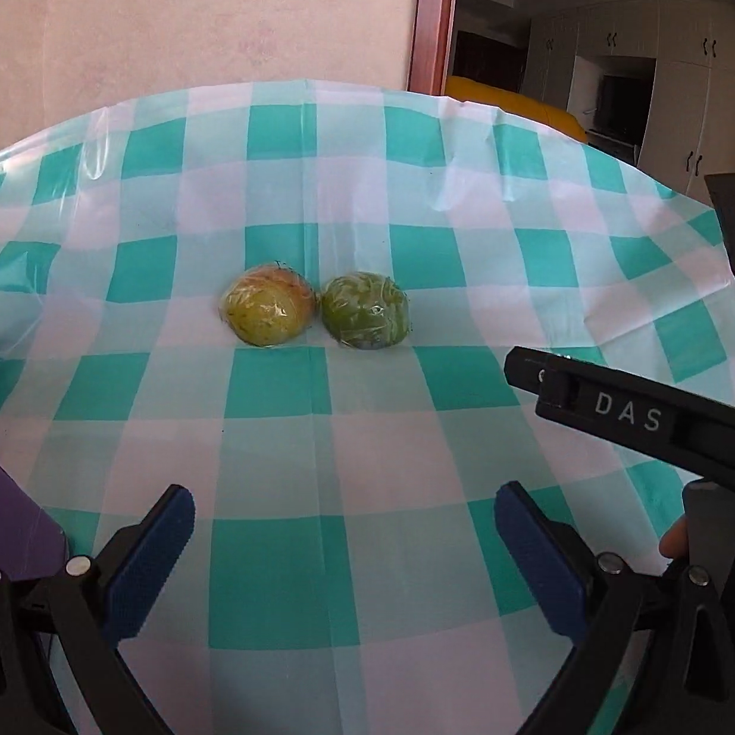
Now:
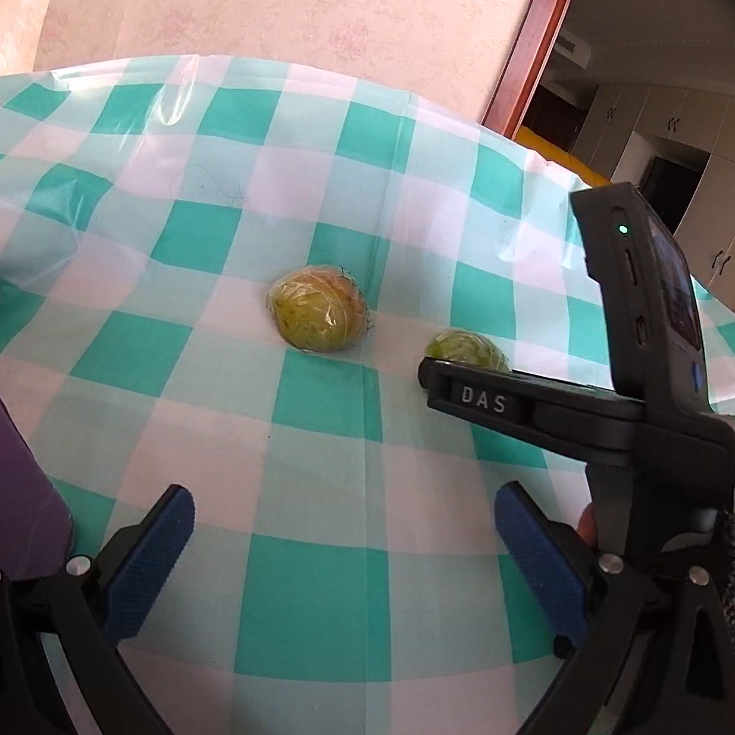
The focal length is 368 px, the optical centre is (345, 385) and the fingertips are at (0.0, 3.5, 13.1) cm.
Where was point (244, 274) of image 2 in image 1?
[191, 292]
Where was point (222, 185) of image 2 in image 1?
[154, 219]
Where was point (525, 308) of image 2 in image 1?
[470, 252]
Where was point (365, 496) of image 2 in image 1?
[316, 466]
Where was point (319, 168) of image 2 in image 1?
[236, 177]
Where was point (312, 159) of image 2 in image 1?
[227, 171]
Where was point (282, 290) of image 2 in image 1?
[230, 300]
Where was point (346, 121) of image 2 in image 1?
[250, 126]
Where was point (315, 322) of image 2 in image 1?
[268, 318]
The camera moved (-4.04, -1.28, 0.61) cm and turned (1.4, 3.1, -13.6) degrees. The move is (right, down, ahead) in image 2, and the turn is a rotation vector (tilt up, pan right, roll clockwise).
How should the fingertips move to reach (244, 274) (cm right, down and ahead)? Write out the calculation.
In image 1: (191, 292)
Lens distortion: too large to triangulate
Depth ≈ 24.5 cm
Right of the camera ≈ -7.1 cm
Down from the camera ≈ -7.8 cm
From the fingertips = (right, down, depth) - fingertips = (-7.1, -7.8, 24.5) - (0.0, 3.5, 13.1) = (-7.1, -11.3, 11.4) cm
Would closing now pinch that exact spot? no
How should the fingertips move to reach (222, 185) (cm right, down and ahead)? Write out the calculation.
In image 1: (154, 219)
Lens distortion: too large to triangulate
Depth ≈ 23.9 cm
Right of the camera ≈ -9.4 cm
Down from the camera ≈ -15.2 cm
From the fingertips = (right, down, depth) - fingertips = (-9.4, -15.2, 23.9) - (0.0, 3.5, 13.1) = (-9.4, -18.7, 10.8) cm
Would closing now pinch that exact spot? no
